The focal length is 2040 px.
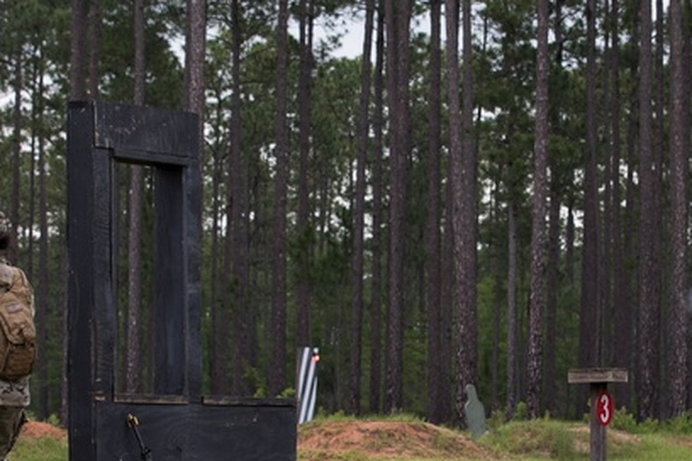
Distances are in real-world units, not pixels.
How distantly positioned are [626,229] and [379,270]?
29.9 feet

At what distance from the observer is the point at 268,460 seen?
1262cm

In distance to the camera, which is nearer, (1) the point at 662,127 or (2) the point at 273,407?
(2) the point at 273,407

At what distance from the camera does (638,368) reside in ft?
168

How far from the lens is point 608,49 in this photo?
6426cm

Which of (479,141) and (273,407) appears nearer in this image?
(273,407)

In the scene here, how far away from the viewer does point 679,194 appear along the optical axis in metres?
41.1

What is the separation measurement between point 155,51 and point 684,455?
3234cm

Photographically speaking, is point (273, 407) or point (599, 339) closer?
point (273, 407)

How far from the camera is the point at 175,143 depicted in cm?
1268

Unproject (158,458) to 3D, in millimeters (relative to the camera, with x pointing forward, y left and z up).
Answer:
(12027, 1100, -1341)

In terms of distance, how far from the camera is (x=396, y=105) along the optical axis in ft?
158

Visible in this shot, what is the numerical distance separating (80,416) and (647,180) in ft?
116

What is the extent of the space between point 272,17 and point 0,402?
57606 mm

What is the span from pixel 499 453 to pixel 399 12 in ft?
55.7

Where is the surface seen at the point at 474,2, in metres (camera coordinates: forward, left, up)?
(62.11, -3.90, 6.94)

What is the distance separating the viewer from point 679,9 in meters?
45.5

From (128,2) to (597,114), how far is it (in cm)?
1561

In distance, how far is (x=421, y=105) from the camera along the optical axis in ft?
249

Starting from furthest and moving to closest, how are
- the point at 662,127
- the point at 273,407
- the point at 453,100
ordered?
1. the point at 662,127
2. the point at 453,100
3. the point at 273,407

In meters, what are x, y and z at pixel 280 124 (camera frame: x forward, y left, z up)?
(57.09, 1.82, 2.96)

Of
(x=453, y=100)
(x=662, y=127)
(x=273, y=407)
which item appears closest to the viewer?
(x=273, y=407)

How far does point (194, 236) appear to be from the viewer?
1262cm
